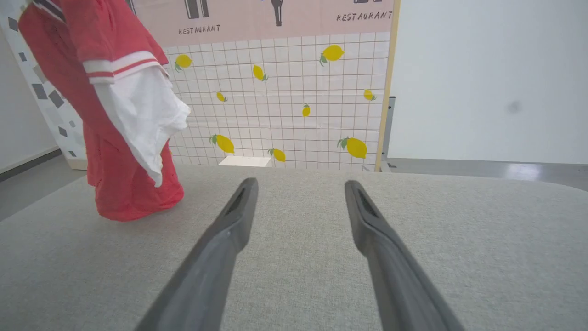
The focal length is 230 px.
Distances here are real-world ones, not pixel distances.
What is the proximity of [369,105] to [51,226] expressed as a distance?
0.89 metres

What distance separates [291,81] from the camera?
2.831 feet

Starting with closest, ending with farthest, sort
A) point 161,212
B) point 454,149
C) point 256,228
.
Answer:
point 256,228, point 161,212, point 454,149

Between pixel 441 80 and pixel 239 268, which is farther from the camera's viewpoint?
pixel 441 80

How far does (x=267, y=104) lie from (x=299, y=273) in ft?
2.56

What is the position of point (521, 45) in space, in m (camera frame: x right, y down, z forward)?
(0.843, -0.447, 0.802)

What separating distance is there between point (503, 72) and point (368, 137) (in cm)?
58.0

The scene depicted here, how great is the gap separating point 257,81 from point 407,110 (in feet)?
2.15

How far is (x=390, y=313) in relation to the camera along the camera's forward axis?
0.06 m

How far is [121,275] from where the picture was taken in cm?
25.2

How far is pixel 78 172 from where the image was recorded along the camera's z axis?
1.36 metres

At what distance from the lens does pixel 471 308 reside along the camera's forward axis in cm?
19.9

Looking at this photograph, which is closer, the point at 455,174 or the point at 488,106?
the point at 488,106

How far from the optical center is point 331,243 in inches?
10.83

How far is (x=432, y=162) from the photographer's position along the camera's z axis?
1077 millimetres

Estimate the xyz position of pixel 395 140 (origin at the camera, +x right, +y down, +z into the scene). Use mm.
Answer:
(474, -114, 1066)

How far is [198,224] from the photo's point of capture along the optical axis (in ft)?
1.05

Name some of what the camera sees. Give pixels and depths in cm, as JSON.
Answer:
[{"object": "grey desk", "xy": [322, 276], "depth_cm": 23.7}]
